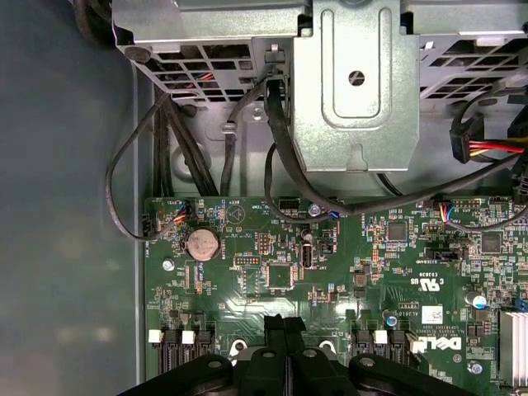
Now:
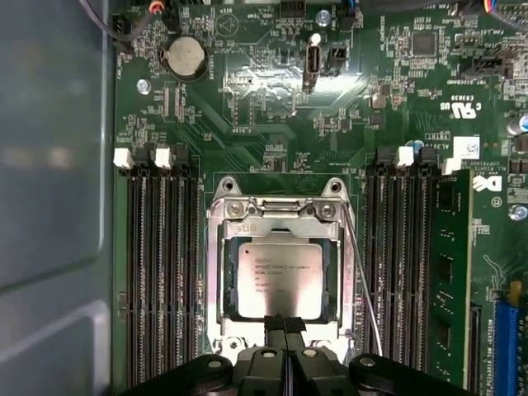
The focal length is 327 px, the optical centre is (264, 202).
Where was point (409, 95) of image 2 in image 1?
[385, 272]
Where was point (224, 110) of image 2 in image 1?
[235, 284]
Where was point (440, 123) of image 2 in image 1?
[411, 295]
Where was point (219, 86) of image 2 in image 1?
[230, 265]
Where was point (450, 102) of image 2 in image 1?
[419, 278]
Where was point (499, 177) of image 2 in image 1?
[459, 338]
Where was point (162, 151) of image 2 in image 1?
[188, 333]
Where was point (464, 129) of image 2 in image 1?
[430, 299]
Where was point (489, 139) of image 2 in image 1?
[450, 308]
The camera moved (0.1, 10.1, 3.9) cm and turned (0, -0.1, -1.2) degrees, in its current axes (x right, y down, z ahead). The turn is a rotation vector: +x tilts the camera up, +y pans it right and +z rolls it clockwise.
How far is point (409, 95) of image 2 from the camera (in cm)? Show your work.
Same point in image 1: (385, 272)
Lens distortion: small
Without the rotation = (385, 272) rotated by (0, 0.1, 1.2) degrees = (384, 275)
Disparity in y = 275 - 95 = 180 px
Pixels from centre = 275 - 202 = 73 px
Depth = (focal length × move down - pixels from centre × move ahead) / disparity = (327 × 10.1 - 73 × 3.9) / 180 = (3302.7 - 284.7) / 180 = 3018 / 180 = 16.8 cm
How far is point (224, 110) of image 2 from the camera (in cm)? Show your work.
Same point in image 1: (235, 284)
Lens distortion: small
Without the rotation = (235, 284) rotated by (0, 0.1, 1.2) degrees = (234, 283)
Disparity in y = 283 - 110 = 173 px
Pixels from centre = 283 - 202 = 81 px
Depth = (focal length × move down - pixels from centre × move ahead) / disparity = (327 × 10.1 - 81 × 3.9) / 173 = (3302.7 - 315.9) / 173 = 2986.8 / 173 = 17.3 cm
